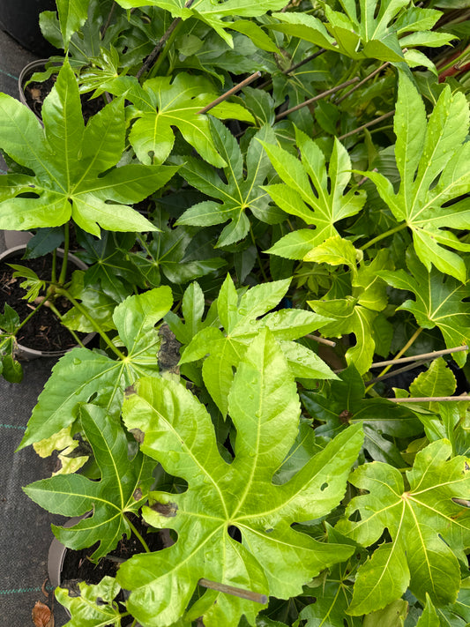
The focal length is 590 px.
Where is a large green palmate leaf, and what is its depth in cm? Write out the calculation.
Pixel: (101, 367)
Edge pixels: (20, 446), (172, 298)
Apparent span = √((172 - 20)² + (446 - 298)²) = 212 px
Actual span ≈ 23.8 cm
Depth = focal length × actual span / apparent span = 590 × 23.8 / 212 = 66.2 cm
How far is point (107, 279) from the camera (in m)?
0.809
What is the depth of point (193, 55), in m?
0.744
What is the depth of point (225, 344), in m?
0.649
